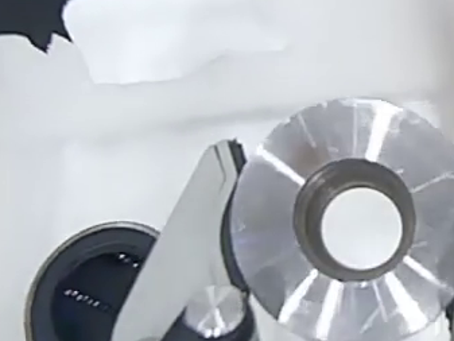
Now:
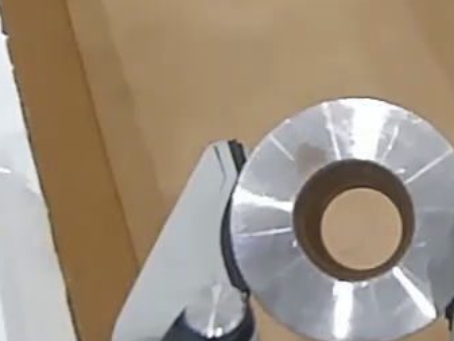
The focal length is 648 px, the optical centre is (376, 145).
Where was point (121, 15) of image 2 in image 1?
out of view
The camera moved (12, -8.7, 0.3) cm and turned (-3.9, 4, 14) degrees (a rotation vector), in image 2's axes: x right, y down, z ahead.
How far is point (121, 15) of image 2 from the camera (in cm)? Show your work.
Match in image 1: out of view, so can't triangulate
Depth by eye ≈ 32.1 cm
